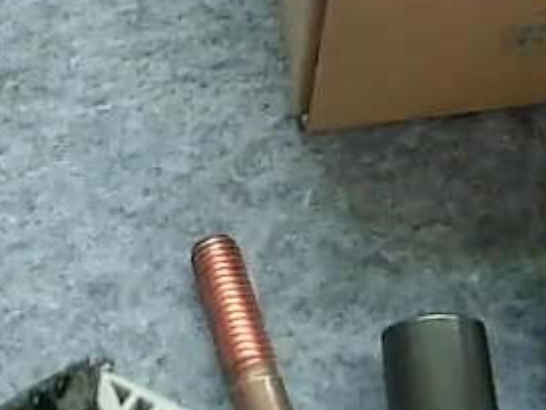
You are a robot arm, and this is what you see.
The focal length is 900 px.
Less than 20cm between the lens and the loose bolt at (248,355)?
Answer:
Yes.
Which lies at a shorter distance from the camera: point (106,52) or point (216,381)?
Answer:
Point (216,381).
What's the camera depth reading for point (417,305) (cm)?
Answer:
~17cm.
